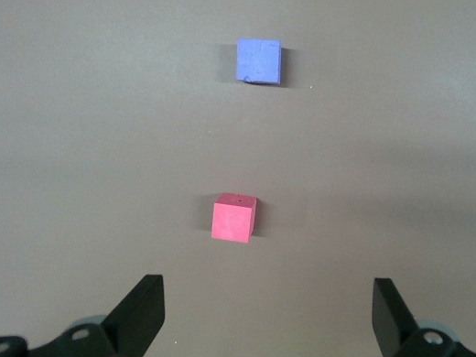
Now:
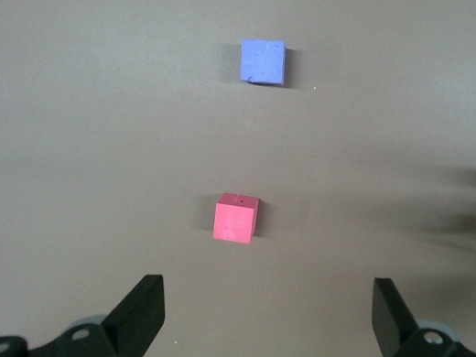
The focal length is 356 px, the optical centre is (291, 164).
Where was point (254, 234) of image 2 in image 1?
[253, 234]
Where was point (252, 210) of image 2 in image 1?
[250, 210]
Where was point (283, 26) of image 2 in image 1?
[278, 25]
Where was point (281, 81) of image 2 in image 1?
[277, 81]
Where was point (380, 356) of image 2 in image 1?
on the gripper
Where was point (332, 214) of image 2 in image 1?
[330, 213]
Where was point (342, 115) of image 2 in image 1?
[339, 114]
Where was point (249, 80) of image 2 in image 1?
[245, 79]
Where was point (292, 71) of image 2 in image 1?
[288, 70]
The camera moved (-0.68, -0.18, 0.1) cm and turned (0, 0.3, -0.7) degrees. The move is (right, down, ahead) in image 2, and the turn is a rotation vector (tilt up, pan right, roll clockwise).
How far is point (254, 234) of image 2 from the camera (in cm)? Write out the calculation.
Match in image 1: (253, 234)
Lens distortion: small
With the camera's turn undone = (253, 234) rotated by (0, -0.3, 0.7) degrees = (250, 234)
Parallax in x = 250 - 254 = -4 px, too small to triangulate
Depth by eye ≈ 61.9 cm
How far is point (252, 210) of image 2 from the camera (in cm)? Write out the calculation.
Match in image 1: (250, 210)
Lens distortion: small
With the camera's turn undone = (250, 210) rotated by (0, -0.3, 0.7) degrees = (248, 210)
Parallax in x = 248 - 252 = -4 px, too small to triangulate
Depth by eye ≈ 55.0 cm
